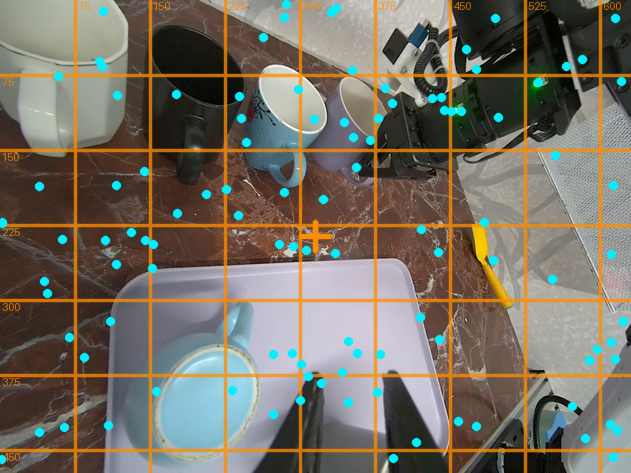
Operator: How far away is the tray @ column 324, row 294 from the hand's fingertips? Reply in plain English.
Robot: Approximately 26 centimeters.
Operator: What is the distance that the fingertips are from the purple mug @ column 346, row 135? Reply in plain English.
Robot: Looks like 28 centimeters.
